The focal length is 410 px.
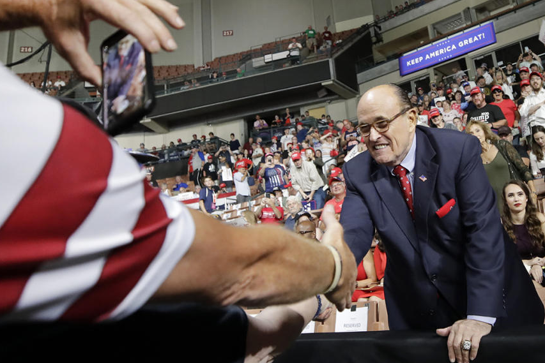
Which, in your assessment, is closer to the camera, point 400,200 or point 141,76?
point 141,76

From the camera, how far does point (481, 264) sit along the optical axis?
5.71ft

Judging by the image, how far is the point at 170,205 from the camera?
1.91 feet

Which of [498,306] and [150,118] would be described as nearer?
[498,306]

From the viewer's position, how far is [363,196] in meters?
2.10

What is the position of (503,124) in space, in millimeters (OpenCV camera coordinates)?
(3575, -880, 6357)

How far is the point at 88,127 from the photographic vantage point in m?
0.50

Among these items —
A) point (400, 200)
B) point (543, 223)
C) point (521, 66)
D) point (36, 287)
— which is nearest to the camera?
point (36, 287)

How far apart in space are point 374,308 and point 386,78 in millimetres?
15906

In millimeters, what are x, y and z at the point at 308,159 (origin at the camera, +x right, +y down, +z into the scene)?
(792, -497, 9080)

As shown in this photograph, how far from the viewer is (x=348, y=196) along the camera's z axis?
2.18 metres

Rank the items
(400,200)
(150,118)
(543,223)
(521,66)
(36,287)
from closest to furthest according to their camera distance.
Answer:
(36,287) → (400,200) → (543,223) → (521,66) → (150,118)

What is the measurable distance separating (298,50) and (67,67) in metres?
12.6

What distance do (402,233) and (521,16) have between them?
14949 mm

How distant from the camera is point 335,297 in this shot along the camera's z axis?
94 centimetres

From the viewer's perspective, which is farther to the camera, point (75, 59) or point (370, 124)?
point (370, 124)

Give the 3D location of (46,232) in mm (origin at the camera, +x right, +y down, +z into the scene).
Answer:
(-251, 57, 452)

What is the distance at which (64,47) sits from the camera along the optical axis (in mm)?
788

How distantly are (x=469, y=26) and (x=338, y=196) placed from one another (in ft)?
35.7

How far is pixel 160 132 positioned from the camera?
20.9m

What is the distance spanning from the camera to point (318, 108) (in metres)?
19.2

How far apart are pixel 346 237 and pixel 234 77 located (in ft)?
58.5

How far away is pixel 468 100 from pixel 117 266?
9373mm
